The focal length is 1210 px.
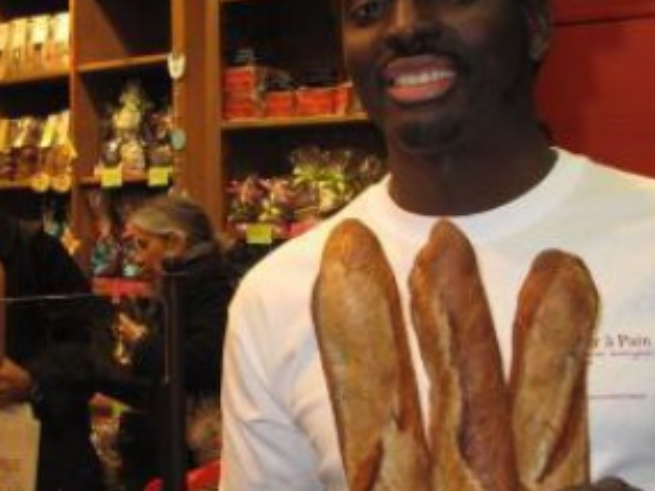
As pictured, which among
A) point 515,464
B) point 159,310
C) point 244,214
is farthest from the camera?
point 244,214

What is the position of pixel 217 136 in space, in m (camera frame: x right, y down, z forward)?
(-0.35, -0.35, 3.85)

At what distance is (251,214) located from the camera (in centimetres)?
381

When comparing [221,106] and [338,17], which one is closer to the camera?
[338,17]

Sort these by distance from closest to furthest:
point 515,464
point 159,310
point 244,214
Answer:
point 515,464
point 159,310
point 244,214

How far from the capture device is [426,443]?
1064 millimetres

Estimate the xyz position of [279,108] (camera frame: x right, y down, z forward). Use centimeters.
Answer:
(-15, -42, 378)

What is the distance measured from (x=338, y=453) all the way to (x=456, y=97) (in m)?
0.33

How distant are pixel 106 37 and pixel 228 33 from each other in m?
0.57

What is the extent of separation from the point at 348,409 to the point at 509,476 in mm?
149

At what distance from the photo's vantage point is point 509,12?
1.10 m

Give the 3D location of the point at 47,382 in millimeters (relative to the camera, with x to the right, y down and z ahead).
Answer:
(-442, 216, 1873)

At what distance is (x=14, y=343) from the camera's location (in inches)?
72.1

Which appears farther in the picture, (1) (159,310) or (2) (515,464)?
(1) (159,310)

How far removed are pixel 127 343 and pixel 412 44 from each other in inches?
40.8

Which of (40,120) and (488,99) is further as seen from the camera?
(40,120)

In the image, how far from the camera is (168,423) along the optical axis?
192cm

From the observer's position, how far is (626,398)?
1023 mm

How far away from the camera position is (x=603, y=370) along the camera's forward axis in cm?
103

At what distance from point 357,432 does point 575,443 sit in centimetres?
18

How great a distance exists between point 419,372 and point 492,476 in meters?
0.11

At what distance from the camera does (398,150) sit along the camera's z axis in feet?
3.70

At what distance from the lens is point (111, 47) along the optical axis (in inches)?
168
